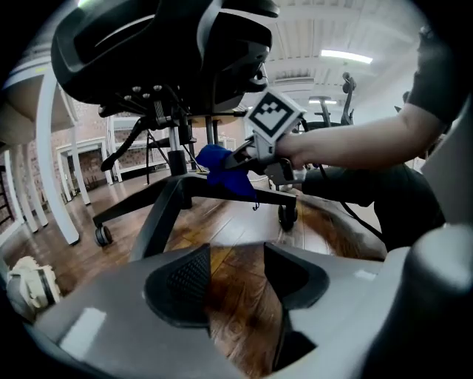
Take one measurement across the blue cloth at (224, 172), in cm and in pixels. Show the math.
Actual size ≈ 15.0 cm
Endpoints: (203, 147), (244, 196)
Apparent size = sqrt((244 - 203)^2 + (196 - 147)^2) = 64 px
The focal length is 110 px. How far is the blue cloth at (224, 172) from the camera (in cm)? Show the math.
Distance from the camera = focal length * actual size / apparent size = 110 * 15.0 / 64 = 25.8 cm
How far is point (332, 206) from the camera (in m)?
0.384
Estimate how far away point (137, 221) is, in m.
0.359
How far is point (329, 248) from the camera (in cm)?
21.2
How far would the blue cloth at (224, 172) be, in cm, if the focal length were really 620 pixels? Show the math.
Distance from the camera = focal length * actual size / apparent size = 620 * 15.0 / 64 = 145.3 cm
